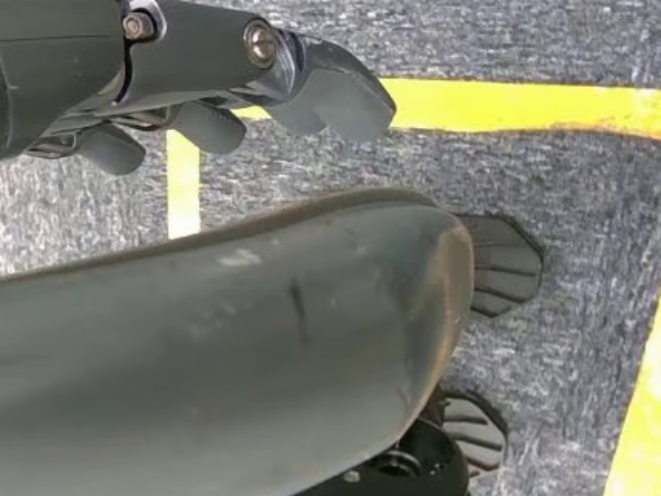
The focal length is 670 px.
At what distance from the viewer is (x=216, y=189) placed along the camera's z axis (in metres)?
0.713

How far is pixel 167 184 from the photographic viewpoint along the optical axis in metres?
0.735

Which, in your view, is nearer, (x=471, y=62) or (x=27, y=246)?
(x=471, y=62)

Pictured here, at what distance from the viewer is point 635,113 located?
0.553 meters

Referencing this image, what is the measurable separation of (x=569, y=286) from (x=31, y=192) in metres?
0.624

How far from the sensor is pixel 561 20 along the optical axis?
1.825 ft

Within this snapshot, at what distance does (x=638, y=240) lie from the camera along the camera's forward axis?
574 millimetres

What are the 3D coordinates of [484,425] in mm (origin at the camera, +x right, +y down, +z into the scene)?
(139, 166, 648)

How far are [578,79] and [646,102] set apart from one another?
50 mm

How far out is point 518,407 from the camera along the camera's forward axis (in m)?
0.642

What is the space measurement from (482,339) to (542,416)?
0.087m

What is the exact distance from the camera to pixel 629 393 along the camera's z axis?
60.5cm

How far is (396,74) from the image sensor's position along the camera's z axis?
2.015 ft

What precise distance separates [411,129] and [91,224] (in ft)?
1.325

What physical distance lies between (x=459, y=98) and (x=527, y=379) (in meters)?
0.255

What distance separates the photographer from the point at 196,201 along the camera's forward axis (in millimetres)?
727

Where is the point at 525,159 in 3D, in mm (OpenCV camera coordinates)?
(155, -71, 591)

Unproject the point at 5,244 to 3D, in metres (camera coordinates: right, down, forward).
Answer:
(-0.442, -0.006, 0.856)

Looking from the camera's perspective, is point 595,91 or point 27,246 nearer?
point 595,91

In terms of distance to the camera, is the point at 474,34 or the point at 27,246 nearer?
the point at 474,34

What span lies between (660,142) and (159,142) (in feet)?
1.521
